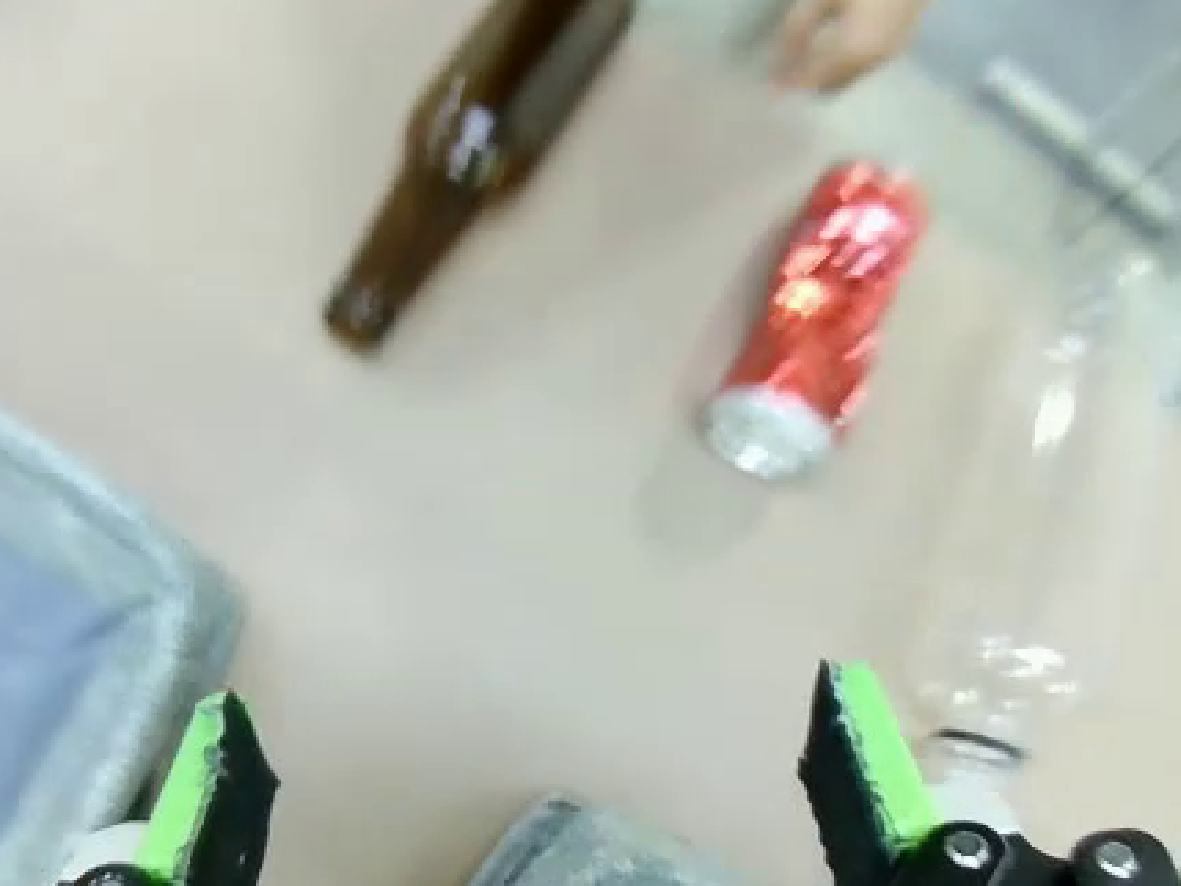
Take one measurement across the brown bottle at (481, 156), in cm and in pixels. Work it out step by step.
Real span ≈ 5.0 cm
Edges: (414, 112), (522, 183)
Span in pixels = sqrt((522 - 414)^2 + (183 - 112)^2) = 129 px
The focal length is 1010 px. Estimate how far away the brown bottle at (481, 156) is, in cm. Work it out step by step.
Distance = focal length * real span / span in pixels = 1010 * 5.0 / 129 = 39.1 cm
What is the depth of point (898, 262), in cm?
38.2
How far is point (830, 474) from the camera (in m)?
0.406
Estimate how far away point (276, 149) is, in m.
0.392
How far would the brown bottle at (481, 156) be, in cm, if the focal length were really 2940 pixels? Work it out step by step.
Distance = focal length * real span / span in pixels = 2940 * 5.0 / 129 = 114.0 cm
